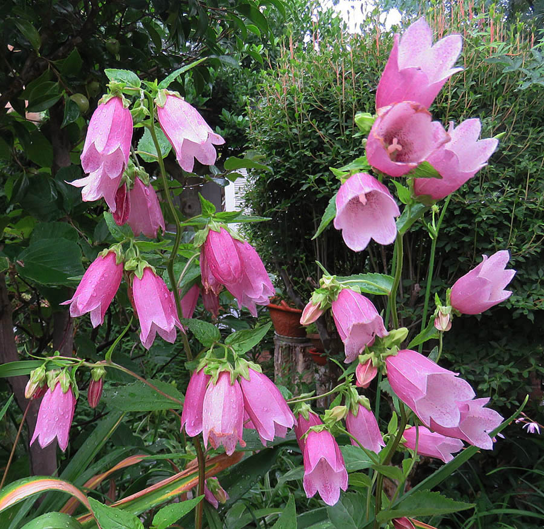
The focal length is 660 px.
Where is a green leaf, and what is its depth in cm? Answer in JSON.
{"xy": [423, 506], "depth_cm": 53.0}
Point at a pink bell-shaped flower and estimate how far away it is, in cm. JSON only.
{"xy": [417, 66], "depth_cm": 45.7}
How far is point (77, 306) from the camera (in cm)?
55.1
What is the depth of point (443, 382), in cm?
49.7
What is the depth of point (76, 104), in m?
0.787
